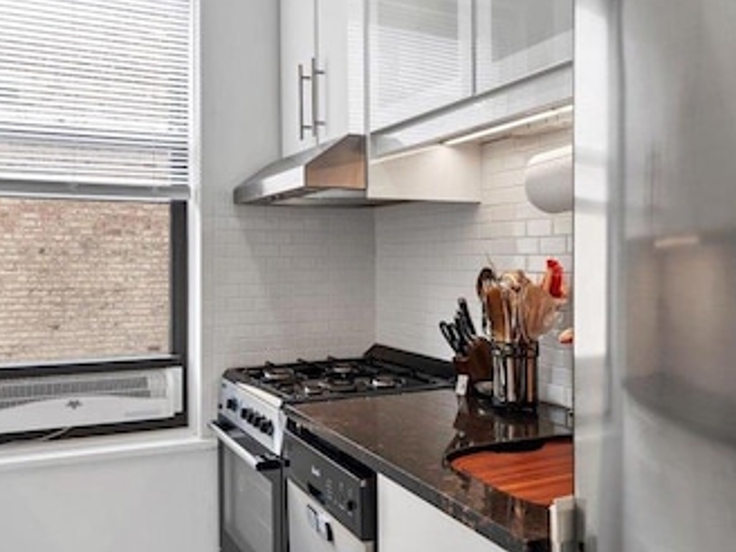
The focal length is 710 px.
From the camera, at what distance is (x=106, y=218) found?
8.83ft

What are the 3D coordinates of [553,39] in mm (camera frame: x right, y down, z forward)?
(363, -470, 1406)

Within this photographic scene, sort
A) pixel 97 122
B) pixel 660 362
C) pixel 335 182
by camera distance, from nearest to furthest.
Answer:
pixel 660 362 < pixel 335 182 < pixel 97 122

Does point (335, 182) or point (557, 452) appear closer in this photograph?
point (557, 452)

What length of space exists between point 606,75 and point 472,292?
1576 mm

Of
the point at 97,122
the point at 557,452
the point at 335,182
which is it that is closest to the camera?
the point at 557,452

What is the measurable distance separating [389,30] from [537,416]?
3.79 ft

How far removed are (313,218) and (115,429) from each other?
1127 millimetres

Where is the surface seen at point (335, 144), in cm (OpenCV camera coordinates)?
(-10, -40, 214)

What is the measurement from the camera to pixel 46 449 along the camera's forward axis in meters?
2.49

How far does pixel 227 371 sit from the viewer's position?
2703mm

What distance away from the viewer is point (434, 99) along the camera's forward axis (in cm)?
181

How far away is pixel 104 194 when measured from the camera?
2.61m

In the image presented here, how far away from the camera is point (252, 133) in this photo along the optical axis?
280cm

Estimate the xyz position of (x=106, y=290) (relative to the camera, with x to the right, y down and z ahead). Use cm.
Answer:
(-102, 5, 269)

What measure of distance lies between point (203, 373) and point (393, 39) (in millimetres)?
1439

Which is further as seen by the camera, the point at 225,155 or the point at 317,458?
the point at 225,155

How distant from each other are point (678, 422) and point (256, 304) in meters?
2.16

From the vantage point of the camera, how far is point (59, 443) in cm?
255

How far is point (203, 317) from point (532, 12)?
1712 mm

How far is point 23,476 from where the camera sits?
2.40m

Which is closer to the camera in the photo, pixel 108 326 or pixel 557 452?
pixel 557 452

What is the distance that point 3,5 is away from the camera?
2.43 meters
